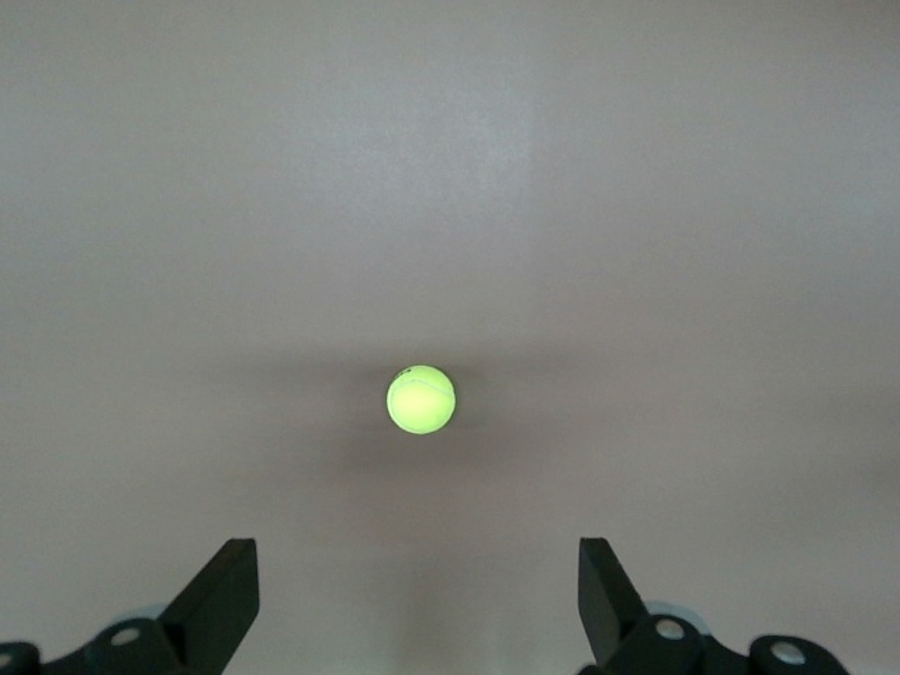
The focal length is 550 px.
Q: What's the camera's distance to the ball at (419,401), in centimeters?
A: 50.4
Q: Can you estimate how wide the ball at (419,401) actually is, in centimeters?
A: 6.5
